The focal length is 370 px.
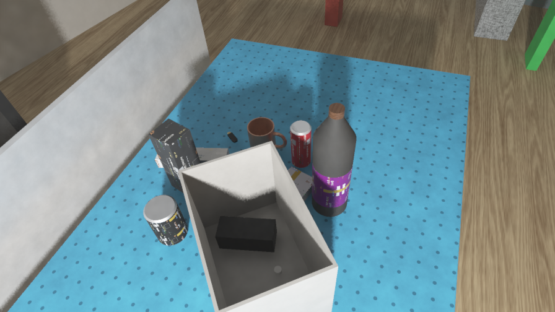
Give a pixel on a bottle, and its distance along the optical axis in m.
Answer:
(332, 162), 0.740 m

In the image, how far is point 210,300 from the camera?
0.776m

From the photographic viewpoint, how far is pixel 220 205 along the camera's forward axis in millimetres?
850

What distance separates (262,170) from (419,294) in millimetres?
417

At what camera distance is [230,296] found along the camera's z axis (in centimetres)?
77.7

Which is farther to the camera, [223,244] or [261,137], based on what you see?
[261,137]

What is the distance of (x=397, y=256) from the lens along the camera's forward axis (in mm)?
816

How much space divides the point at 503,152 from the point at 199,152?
5.005ft

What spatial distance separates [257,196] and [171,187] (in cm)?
25.6

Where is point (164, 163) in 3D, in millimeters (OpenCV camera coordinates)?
(-278, 19, 903)

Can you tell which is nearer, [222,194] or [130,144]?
[222,194]

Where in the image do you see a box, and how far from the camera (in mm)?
(246,233), 810 mm

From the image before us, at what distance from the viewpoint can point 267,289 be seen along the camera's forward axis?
30.77 inches

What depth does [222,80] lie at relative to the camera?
50.47 inches

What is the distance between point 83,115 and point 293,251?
2.263ft

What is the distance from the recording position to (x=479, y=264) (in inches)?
56.15

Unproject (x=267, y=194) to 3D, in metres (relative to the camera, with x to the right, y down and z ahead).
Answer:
(-0.023, 0.092, 0.888)

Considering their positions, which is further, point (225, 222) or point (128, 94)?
point (128, 94)

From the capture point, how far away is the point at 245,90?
4.053 feet

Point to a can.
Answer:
(166, 220)
